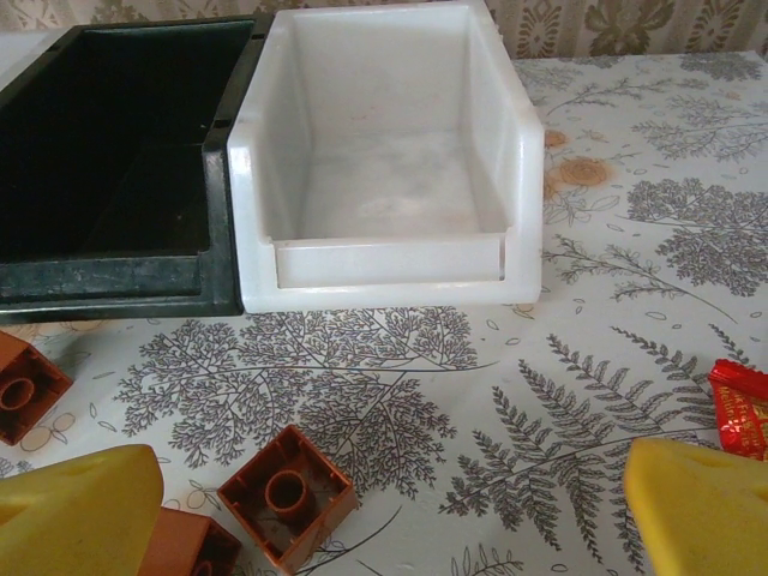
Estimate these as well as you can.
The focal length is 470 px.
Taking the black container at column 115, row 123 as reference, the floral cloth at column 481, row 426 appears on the right side in the photo.
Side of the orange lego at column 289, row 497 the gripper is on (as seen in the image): right
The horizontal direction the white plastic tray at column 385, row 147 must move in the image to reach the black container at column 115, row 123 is left.
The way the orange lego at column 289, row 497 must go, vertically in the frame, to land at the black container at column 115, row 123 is up.
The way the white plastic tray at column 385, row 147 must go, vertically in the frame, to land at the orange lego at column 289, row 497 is down.
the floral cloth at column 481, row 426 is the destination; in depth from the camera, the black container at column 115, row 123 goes closer
